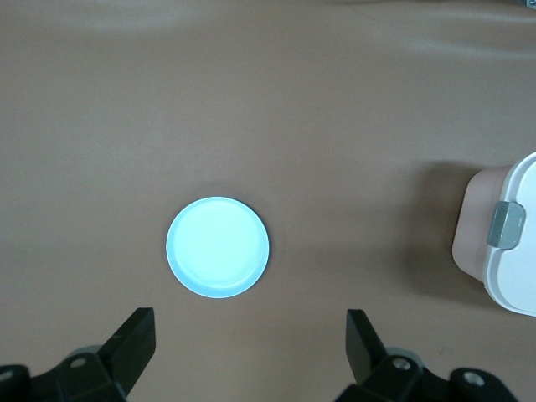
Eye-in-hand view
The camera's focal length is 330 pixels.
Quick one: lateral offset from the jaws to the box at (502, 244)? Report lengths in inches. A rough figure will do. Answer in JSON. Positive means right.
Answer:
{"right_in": 13}
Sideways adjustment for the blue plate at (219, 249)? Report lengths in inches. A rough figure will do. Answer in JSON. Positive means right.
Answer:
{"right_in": -3}
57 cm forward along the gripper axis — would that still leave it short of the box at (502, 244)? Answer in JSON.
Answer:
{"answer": false}
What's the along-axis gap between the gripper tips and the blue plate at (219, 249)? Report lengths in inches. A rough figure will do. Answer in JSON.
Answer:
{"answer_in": 17}
